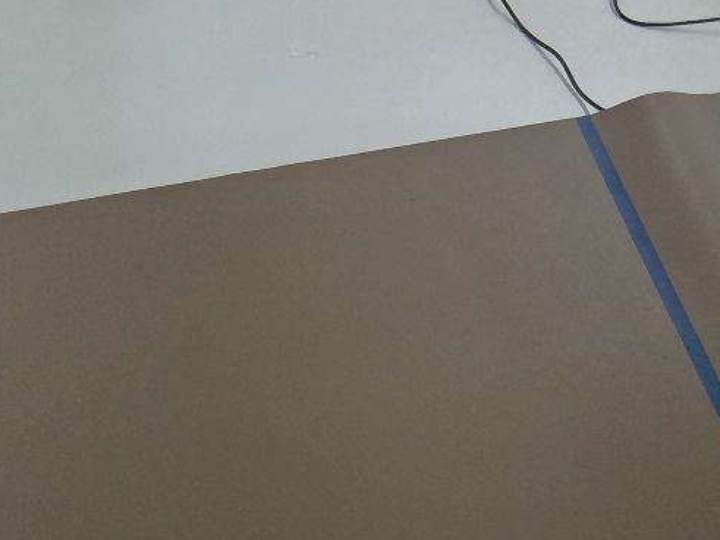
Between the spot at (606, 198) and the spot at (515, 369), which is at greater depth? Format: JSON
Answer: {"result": "spot at (606, 198)"}
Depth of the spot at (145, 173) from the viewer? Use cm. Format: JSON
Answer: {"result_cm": 55.0}
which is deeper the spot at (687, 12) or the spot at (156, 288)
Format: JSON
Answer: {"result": "spot at (687, 12)"}
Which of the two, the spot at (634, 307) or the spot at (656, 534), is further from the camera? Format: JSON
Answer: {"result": "spot at (634, 307)"}
